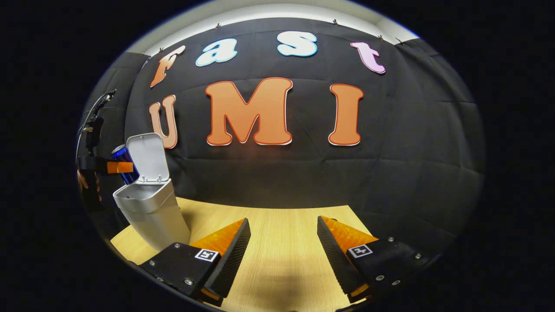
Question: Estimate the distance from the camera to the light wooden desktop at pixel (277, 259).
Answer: 335 millimetres.

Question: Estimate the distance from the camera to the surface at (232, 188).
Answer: 615 millimetres.

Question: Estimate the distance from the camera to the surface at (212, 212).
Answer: 591 millimetres.

